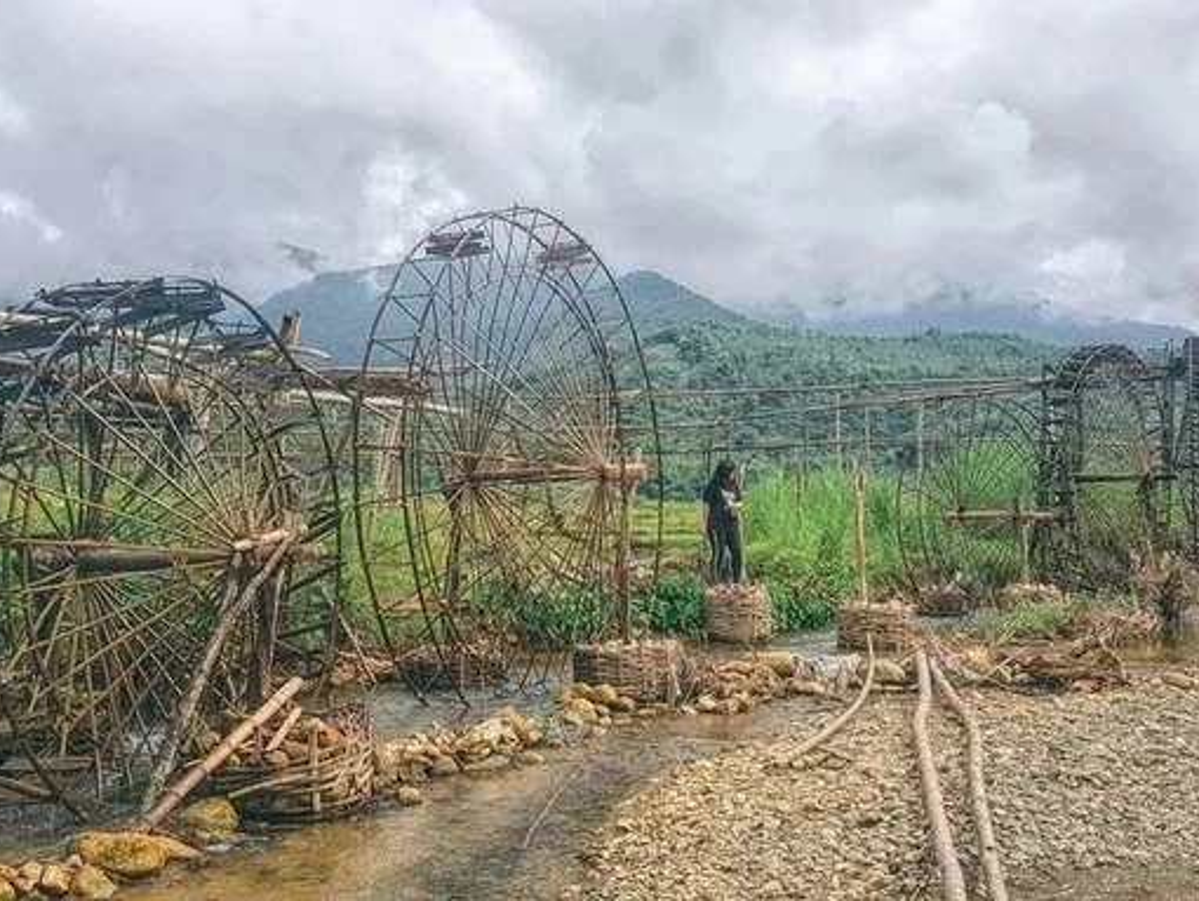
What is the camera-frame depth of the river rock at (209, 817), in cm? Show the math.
Opposite edges: (179, 814), (240, 827)
True size parallel to the image plane ≈ 38.9 cm
Size in pixels = √((240 - 179)² + (827 - 814)²) = 62 px
Focal length ≈ 1280 px
Distance from the camera = focal length × true size / size in pixels = 1280 × 38.9 / 62 = 803.1 cm
